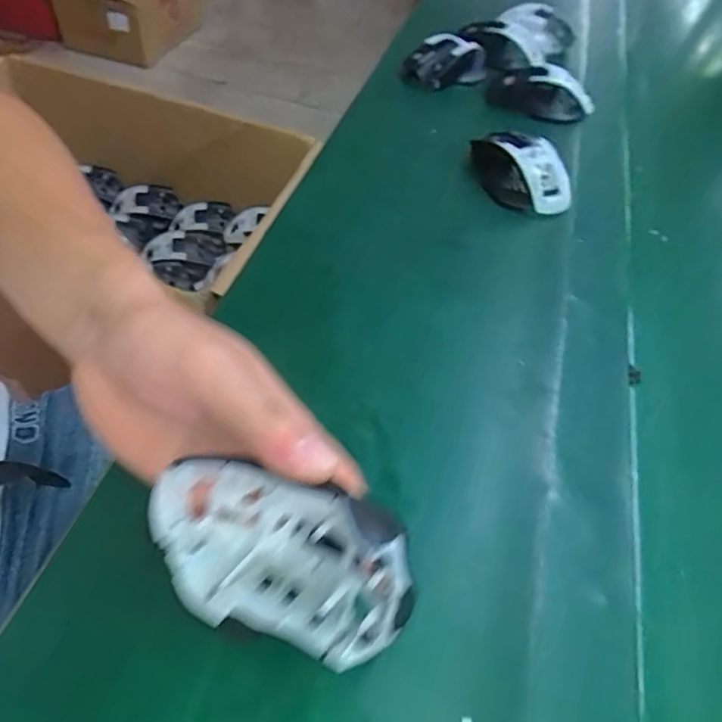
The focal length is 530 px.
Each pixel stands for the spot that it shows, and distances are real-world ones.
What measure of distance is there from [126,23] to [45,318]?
75.85 inches

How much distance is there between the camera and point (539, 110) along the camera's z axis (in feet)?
1.884

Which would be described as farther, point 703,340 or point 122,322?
point 703,340

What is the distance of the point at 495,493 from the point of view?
31.1 cm

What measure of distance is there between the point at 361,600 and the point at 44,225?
24.8 centimetres

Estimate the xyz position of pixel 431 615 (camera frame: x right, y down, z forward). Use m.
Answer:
(0.036, 0.131, 0.272)

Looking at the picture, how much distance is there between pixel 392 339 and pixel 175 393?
20.2cm

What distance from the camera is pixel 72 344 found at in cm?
26.3

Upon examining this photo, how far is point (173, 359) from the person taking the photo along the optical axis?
0.211 meters

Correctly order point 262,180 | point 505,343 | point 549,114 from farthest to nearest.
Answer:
point 262,180, point 549,114, point 505,343

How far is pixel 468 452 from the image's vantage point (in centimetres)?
32.4

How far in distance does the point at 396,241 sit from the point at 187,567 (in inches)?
12.71

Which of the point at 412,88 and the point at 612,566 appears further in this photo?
the point at 412,88

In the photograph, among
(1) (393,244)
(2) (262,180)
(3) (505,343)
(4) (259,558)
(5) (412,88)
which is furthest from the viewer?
(2) (262,180)

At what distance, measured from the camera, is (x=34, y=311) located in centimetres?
28.1

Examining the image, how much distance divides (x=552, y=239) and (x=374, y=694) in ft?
1.178

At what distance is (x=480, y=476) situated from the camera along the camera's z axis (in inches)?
12.44

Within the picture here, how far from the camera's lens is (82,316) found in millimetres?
258

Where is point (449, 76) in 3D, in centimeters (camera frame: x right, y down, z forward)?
(10.1, -32.4, 60.2)

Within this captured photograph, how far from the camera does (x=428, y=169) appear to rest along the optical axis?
541mm

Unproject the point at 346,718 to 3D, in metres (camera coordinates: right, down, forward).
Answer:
(-0.006, 0.162, 0.241)

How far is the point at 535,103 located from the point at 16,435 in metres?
0.590
